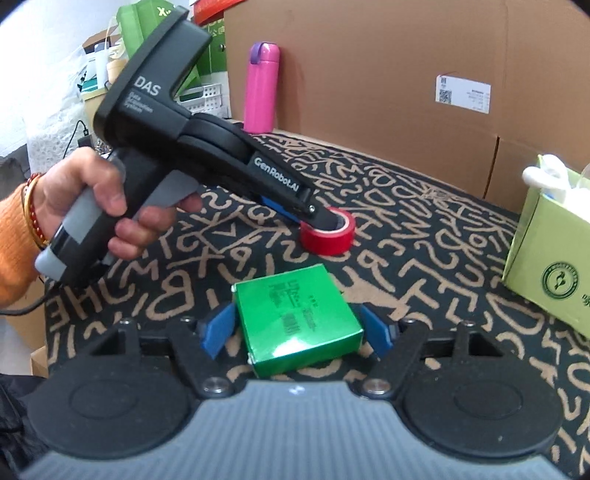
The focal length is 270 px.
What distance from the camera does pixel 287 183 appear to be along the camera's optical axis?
0.493 feet

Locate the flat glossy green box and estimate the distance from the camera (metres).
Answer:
[297,319], 0.130 metres

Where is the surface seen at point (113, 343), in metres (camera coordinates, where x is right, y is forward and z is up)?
(-0.060, 0.071, -0.034)

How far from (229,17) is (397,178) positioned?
61.5 centimetres

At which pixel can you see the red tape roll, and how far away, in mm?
[328, 236], 211 mm

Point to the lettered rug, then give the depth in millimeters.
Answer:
(424,251), 223 millimeters

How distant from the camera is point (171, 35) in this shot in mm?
109

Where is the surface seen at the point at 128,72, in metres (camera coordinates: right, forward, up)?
(-0.085, 0.101, 0.085)

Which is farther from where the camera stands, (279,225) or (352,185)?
(352,185)

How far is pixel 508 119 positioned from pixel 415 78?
0.147 metres

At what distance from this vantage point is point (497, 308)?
0.163 meters

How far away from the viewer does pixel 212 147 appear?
0.125m

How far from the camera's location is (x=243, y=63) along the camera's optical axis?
577 millimetres

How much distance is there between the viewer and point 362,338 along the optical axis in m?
0.133

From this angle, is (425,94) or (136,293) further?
(425,94)

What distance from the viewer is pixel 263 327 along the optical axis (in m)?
0.127

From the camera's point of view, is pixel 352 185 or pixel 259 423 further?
pixel 352 185

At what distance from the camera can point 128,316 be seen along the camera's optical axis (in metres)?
0.163

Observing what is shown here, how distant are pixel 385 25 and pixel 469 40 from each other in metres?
0.132

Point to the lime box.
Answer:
(546, 273)

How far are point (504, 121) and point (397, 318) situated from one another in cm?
29.9
